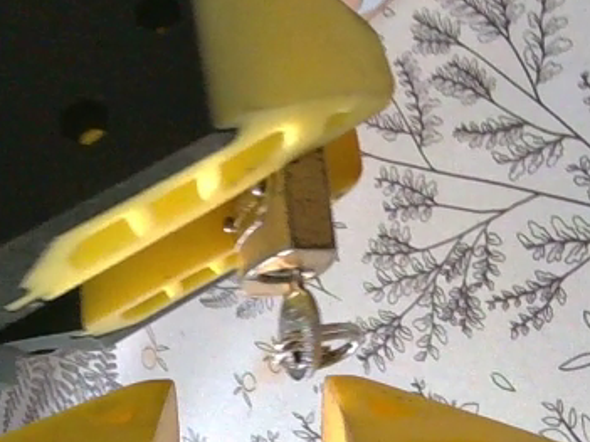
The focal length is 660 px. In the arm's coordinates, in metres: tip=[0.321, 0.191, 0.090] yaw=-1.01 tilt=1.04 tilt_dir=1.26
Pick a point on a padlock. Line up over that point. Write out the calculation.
Padlock: pixel (301, 219)
Spot straight below the gripper: (504, 384)
Gap right in the picture ≈ 0.008 m (measured parallel to the ground, though from here the point appears left of the landing spot)
Gap up in the picture ≈ 0.027 m
Picture right, in the arm's axes = (cos(yaw), sin(yaw)) = (cos(-1.01), sin(-1.01)) = (0.532, -0.847)
Picture up, in the arm's axes = (-sin(yaw), cos(yaw)) = (0.847, 0.532)
Move = gap right × picture right + gap up × picture up = 0.008 × (0.532, -0.847) + 0.027 × (0.847, 0.532) = (0.027, 0.008) m
Target = tip + move = (0.321, 0.191) + (0.027, 0.008) = (0.348, 0.199) m
Distance to move = √(0.027² + 0.008²) = 0.028 m
Already lined up (within 0.02 m)? 0.028 ≥ 0.02, so no
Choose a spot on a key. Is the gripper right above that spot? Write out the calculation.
Key: pixel (310, 333)
Spot straight below the gripper: (504, 384)
Gap right in the picture ≈ 0.000 m
Gap up in the picture ≈ 0.011 m
Picture right, in the arm's axes = (cos(yaw), sin(yaw)) = (cos(-1.01), sin(-1.01)) = (0.532, -0.847)
Picture up, in the arm's axes = (-sin(yaw), cos(yaw)) = (0.847, 0.532)
Move = gap right × picture right + gap up × picture up = 0.000 × (0.532, -0.847) + 0.011 × (0.847, 0.532) = (0.009, 0.006) m
Target = tip + move = (0.321, 0.191) + (0.009, 0.006) = (0.330, 0.197) m
Distance to move = √(0.009² + 0.006²) = 0.011 m
Lined up (within 0.02 m)? 0.011 < 0.02, so yes
